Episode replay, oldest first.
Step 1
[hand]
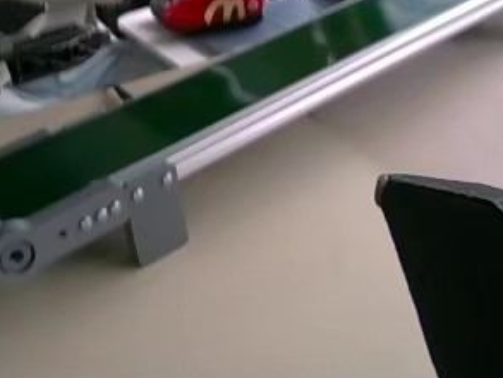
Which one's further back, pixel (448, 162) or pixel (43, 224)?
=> pixel (448, 162)
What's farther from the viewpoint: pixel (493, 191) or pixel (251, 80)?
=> pixel (251, 80)
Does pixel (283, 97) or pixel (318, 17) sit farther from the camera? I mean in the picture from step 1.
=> pixel (318, 17)
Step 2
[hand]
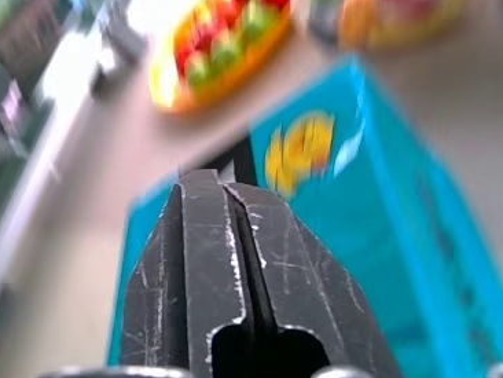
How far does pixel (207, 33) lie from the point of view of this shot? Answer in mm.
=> 534
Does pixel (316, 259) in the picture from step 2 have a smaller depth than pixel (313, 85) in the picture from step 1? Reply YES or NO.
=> YES.
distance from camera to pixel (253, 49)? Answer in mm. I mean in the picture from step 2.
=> 492
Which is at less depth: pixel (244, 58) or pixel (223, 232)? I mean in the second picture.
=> pixel (223, 232)
